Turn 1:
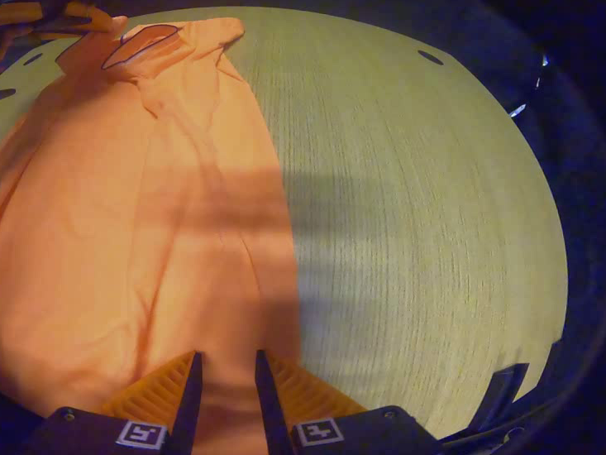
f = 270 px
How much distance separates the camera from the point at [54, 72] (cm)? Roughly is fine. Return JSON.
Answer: {"answer_cm": 19}
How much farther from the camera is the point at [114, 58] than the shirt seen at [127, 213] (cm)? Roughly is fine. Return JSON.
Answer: {"answer_cm": 4}
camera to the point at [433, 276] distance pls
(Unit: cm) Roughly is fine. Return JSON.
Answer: {"answer_cm": 17}
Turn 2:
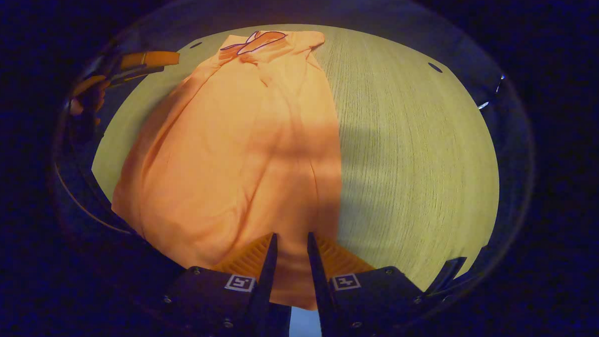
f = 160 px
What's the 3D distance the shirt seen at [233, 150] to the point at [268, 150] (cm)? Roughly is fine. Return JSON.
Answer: {"answer_cm": 4}
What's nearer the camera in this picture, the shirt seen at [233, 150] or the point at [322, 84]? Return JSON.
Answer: {"answer": "shirt seen at [233, 150]"}
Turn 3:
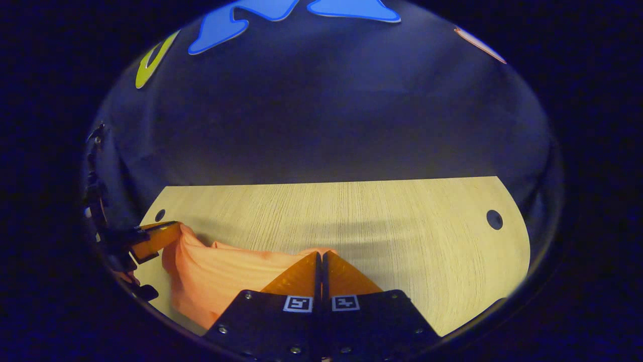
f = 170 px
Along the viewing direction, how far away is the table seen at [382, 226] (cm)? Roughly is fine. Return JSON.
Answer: {"answer_cm": 24}
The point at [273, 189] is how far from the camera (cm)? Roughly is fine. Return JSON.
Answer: {"answer_cm": 34}
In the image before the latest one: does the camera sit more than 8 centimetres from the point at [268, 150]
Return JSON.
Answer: {"answer": true}
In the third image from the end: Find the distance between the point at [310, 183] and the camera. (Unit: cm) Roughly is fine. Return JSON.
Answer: {"answer_cm": 18}
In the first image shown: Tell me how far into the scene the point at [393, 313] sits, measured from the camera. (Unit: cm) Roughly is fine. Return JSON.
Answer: {"answer_cm": 16}
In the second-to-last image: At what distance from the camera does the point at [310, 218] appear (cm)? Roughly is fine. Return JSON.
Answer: {"answer_cm": 14}
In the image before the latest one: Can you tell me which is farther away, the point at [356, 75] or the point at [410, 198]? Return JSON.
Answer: {"answer": "point at [356, 75]"}
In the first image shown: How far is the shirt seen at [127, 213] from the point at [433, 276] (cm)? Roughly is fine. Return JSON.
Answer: {"answer_cm": 21}
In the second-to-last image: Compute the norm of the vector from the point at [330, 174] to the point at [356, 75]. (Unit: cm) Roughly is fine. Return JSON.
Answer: {"answer_cm": 19}
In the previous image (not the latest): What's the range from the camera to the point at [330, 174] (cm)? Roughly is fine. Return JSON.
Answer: {"answer_cm": 15}
